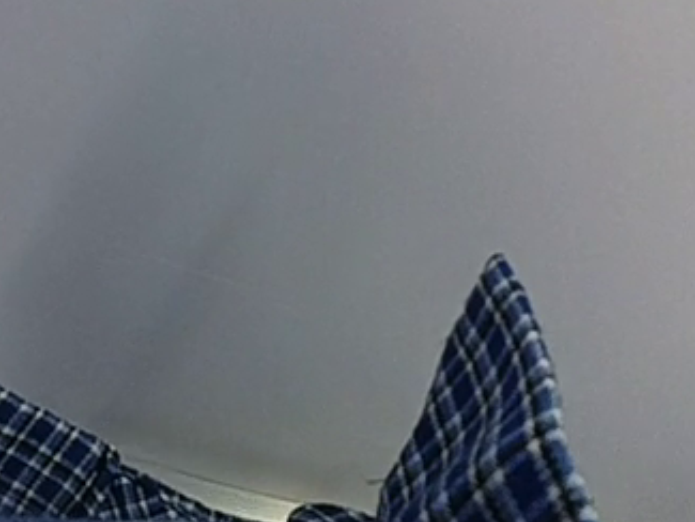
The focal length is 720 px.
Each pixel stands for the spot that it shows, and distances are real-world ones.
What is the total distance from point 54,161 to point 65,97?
34 millimetres

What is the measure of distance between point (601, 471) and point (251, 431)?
222mm

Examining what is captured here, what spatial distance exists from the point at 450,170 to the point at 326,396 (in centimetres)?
15.7

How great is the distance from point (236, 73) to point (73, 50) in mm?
70

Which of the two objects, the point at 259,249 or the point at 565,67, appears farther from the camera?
the point at 259,249

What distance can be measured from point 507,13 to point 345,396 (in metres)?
0.225

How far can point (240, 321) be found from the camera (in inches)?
14.29

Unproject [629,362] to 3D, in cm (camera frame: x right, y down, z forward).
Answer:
(15.2, 5.6, 36.7)

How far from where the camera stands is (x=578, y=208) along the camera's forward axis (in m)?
0.310

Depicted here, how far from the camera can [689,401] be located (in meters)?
0.385

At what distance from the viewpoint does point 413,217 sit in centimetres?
31.8

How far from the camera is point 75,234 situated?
1.099ft

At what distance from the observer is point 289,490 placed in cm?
45.7

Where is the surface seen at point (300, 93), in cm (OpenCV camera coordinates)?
(-1.9, -6.7, 28.4)

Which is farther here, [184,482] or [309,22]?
[184,482]

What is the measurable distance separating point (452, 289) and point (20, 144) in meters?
0.214

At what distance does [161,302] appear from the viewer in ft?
1.177

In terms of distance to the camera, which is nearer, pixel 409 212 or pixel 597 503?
pixel 409 212

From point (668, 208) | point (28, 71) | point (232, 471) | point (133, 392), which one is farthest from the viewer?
point (232, 471)

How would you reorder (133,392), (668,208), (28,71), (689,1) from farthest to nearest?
1. (133,392)
2. (668,208)
3. (28,71)
4. (689,1)

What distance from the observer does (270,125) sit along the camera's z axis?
293mm

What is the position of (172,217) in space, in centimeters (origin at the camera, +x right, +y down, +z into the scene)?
(-8.1, -2.0, 32.6)

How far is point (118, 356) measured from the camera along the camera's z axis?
0.387 metres
